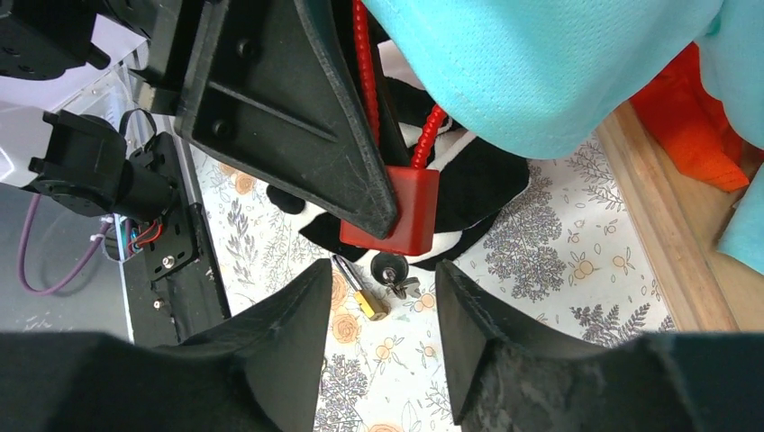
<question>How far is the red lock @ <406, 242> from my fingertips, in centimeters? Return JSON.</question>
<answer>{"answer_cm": 2.2}</answer>
